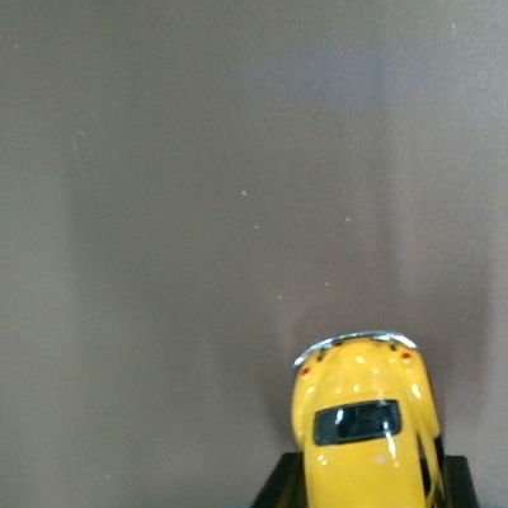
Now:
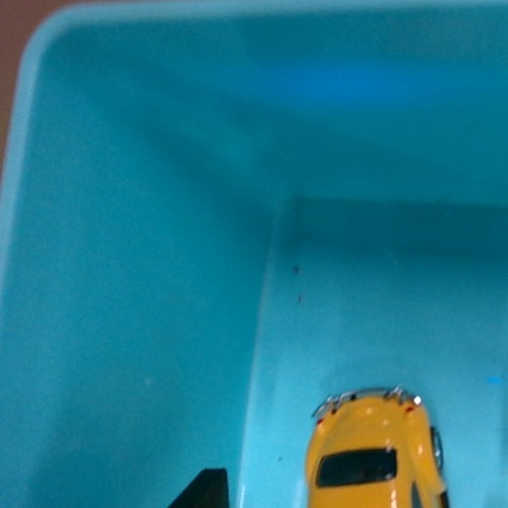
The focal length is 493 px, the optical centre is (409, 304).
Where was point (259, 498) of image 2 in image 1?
out of view
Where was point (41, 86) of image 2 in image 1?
out of view
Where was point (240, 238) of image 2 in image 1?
out of view
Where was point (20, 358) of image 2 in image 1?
out of view
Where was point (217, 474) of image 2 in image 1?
on the gripper
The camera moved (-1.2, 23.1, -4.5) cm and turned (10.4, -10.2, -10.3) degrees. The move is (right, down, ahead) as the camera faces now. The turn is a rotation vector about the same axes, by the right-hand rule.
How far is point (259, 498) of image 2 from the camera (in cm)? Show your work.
In image 1: out of view, so can't triangulate
Estimated depth ≈ 19.1 cm
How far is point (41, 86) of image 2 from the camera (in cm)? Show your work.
In image 1: out of view, so can't triangulate
Estimated depth ≈ 11.0 cm
